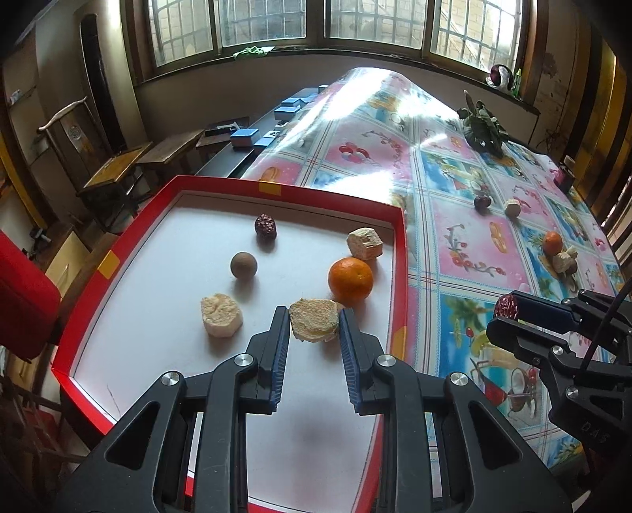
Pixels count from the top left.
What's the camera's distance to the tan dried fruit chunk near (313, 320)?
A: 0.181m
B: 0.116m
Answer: B
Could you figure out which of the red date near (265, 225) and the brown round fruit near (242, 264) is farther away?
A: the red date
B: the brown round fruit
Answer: A
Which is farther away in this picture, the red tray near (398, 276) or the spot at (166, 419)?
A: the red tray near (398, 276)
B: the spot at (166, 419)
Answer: A
